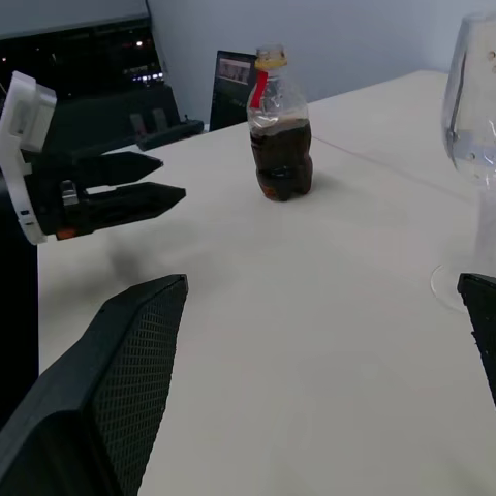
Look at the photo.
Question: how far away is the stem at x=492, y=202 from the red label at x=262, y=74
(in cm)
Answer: 24.2 cm

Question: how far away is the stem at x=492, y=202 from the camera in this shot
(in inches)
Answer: 9.5 in

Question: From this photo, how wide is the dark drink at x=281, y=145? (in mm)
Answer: 57 mm

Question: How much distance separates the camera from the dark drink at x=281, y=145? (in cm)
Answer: 40.7 cm

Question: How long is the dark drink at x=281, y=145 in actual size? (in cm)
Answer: 8.1 cm

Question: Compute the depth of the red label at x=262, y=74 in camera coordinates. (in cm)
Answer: 38.1 cm

